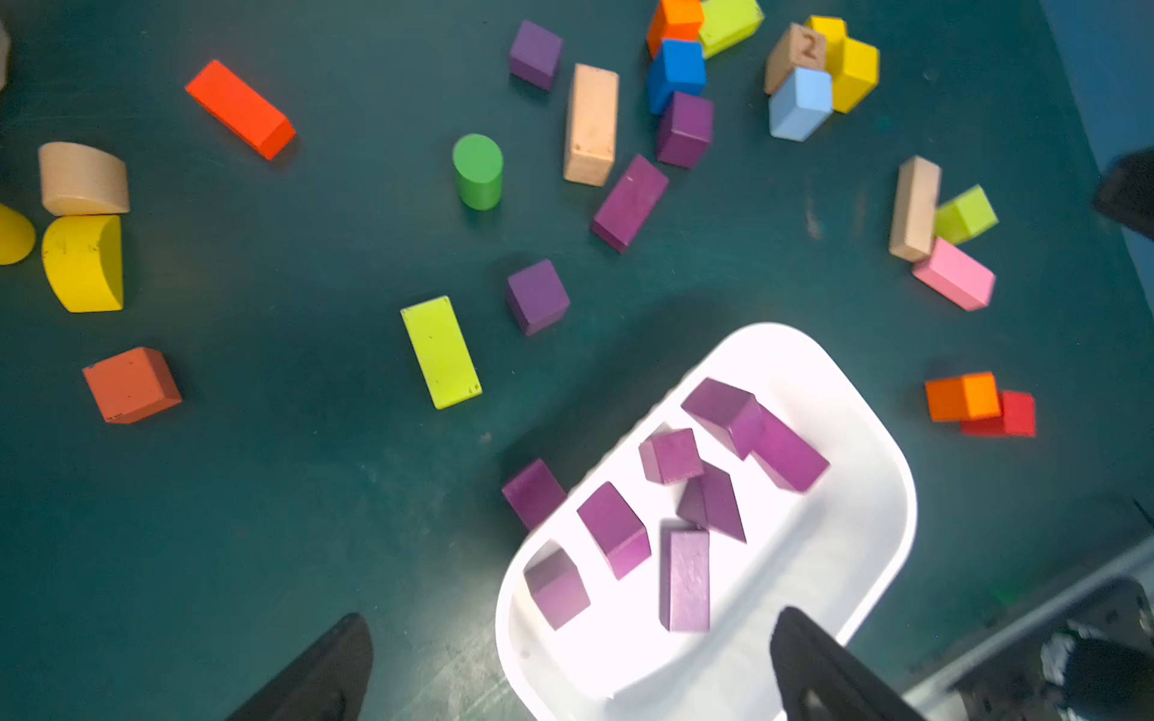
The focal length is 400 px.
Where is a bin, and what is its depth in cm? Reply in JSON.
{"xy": [811, 562], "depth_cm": 27.4}
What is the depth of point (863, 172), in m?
0.337
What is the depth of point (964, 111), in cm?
36.4
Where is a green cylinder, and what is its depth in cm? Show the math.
Position in the image: (478, 172)
Endpoints: (456, 172), (502, 172)
Size in the image = 502 − 456 = 46 px
Physical size ≈ 2.7 cm
Distance from the camera = focal length × physical size ÷ size in the image = 400 × 2.7 ÷ 46 = 23.5 cm
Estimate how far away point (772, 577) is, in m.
0.283
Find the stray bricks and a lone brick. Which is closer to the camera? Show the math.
Stray bricks: pixel (629, 202), depth ≈ 27.8 cm
Lone brick: pixel (534, 492), depth ≈ 23.6 cm
Comparison: 23.6 < 27.8
Closer: lone brick
